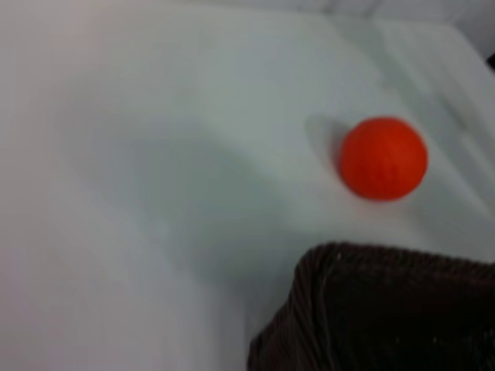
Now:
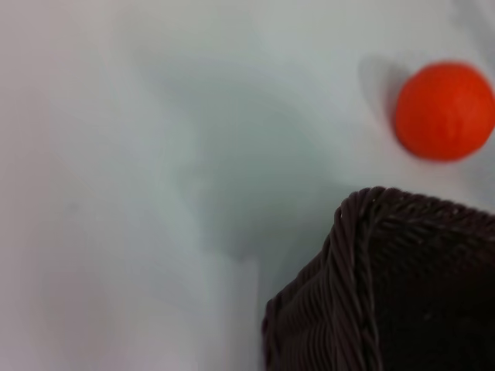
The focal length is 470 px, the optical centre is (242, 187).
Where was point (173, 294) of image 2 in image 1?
[153, 329]
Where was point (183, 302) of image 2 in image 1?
[163, 335]
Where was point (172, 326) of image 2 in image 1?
[154, 358]
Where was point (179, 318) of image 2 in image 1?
[159, 351]
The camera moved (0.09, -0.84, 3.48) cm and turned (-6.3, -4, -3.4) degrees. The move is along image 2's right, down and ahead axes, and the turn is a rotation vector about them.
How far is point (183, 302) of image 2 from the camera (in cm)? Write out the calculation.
In image 1: (163, 335)
Lens distortion: small
With the camera's turn undone = (163, 335) rotated by (6.3, 4, 3.4) degrees = (191, 275)
Disparity in y = 275 - 302 = -27 px
Pixels from centre = 275 - 187 = 88 px
Depth = (focal length * move down - pixels from centre * move ahead) / disparity = (470 * (-0.84) - 88 * 3.48) / (-27) = (-394.8 - 306.24) / (-27) = -701.04 / (-27) = 26.0 cm
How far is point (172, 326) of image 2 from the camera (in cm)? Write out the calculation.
In image 1: (154, 358)
Lens distortion: small
With the camera's turn undone = (154, 358) rotated by (6.3, 4, 3.4) degrees = (182, 296)
Disparity in y = 296 - 326 = -30 px
Pixels from centre = 296 - 187 = 109 px
Depth = (focal length * move down - pixels from centre * move ahead) / disparity = (470 * (-0.84) - 109 * 3.48) / (-30) = (-394.8 - 379.32) / (-30) = -774.12 / (-30) = 25.8 cm
